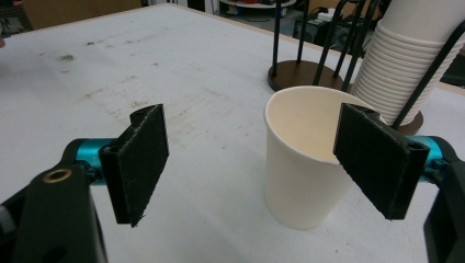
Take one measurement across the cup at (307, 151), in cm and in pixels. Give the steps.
Real size ~ 10.7 cm
Opposite edges: (290, 226), (323, 87)
Size in pixels = sqrt((323 - 290)**2 + (226 - 87)**2) = 143 px
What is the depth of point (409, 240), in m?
0.180
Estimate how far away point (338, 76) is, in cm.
34.8
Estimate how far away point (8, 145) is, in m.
0.247
